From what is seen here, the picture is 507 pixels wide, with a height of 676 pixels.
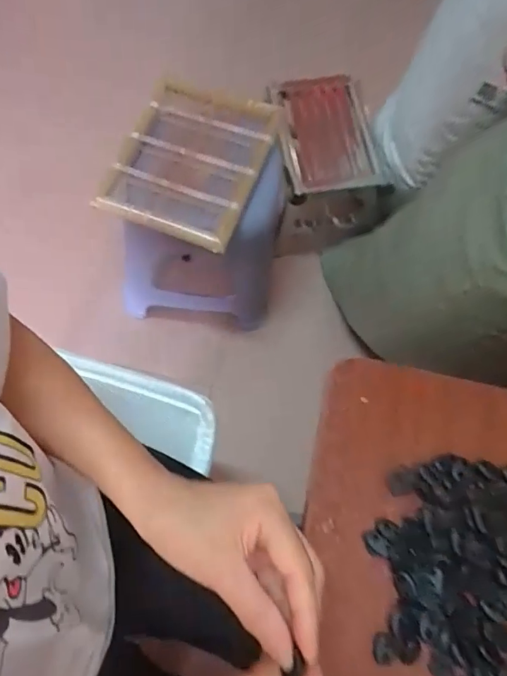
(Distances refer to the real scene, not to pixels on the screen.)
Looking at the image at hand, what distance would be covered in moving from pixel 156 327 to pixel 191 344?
92 millimetres

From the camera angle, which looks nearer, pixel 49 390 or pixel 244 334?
pixel 49 390

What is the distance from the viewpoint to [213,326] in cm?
105.1

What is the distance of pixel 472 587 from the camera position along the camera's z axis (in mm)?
382

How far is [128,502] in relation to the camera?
0.293m

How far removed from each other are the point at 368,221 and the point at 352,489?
0.735 m

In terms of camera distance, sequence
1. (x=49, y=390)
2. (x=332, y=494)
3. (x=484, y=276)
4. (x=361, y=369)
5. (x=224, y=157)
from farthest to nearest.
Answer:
(x=224, y=157) → (x=484, y=276) → (x=361, y=369) → (x=332, y=494) → (x=49, y=390)

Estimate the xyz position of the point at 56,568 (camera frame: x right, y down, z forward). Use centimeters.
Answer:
(-13.5, 15.6, 29.3)

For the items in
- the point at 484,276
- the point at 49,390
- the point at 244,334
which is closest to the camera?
the point at 49,390

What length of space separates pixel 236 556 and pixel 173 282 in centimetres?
72.3

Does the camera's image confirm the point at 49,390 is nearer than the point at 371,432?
Yes

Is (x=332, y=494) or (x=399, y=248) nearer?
(x=332, y=494)

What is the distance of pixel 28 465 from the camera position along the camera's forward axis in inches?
10.65

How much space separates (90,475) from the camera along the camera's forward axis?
1.018ft

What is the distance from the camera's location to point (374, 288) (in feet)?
3.595

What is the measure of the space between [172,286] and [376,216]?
427 millimetres

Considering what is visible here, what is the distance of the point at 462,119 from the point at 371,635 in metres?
0.757

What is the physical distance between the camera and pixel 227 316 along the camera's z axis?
1035 mm

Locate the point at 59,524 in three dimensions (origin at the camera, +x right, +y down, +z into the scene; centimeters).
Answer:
(-12.9, 12.3, 28.8)

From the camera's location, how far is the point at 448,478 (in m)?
0.417

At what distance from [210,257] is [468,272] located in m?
0.408

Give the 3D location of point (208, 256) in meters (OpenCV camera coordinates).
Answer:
(-0.091, -0.145, 0.875)

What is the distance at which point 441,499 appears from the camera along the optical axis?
0.411 metres
